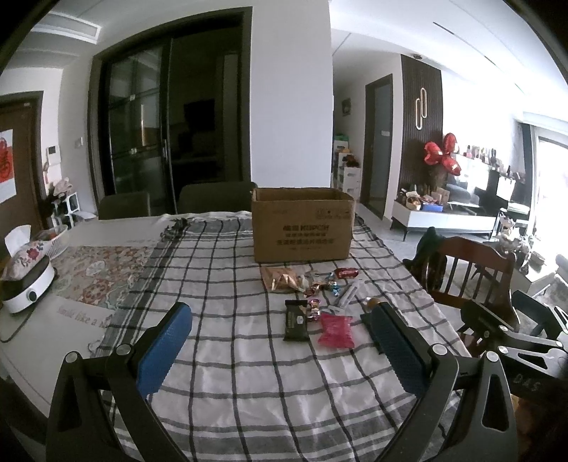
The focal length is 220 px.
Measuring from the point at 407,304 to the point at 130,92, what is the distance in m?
2.279

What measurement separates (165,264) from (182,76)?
66.12 inches

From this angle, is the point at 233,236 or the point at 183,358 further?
the point at 233,236

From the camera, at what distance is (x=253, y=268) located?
49.8cm

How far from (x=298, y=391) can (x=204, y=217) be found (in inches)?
28.40

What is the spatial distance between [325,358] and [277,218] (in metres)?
0.296

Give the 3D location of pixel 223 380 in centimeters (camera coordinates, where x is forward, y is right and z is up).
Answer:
(24.5, -7.8, -18.8)

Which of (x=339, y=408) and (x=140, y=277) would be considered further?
(x=140, y=277)

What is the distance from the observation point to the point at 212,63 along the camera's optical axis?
1267 millimetres

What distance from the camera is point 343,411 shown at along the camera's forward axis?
0.201m

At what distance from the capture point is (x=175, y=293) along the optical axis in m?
0.406

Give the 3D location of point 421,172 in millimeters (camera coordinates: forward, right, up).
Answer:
(2255, 1769, 877)

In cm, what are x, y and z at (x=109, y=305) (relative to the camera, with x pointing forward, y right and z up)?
(34.7, -36.9, -13.8)

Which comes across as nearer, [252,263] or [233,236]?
[252,263]

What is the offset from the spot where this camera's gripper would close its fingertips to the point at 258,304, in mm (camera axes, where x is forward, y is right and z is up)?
(257, -42, -81)

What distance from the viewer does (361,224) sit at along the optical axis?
73.5cm

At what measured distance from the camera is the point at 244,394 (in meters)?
0.228

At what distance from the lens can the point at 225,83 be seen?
1382 mm

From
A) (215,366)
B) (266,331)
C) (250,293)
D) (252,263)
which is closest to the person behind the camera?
(215,366)

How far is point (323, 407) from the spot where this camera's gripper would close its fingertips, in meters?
0.194

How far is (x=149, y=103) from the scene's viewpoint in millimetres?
1302

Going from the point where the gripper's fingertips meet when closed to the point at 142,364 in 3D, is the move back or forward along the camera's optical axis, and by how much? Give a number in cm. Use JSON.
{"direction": "back", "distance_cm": 7.3}

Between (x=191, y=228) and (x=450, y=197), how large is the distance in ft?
10.407

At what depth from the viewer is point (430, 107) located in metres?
1.859

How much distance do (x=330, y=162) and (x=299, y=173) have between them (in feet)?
0.823

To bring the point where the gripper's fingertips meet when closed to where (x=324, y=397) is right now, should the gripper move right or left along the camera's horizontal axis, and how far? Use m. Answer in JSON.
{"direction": "right", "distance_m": 0.054}

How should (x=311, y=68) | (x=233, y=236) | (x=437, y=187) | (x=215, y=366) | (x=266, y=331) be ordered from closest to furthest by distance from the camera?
(x=215, y=366)
(x=266, y=331)
(x=233, y=236)
(x=311, y=68)
(x=437, y=187)
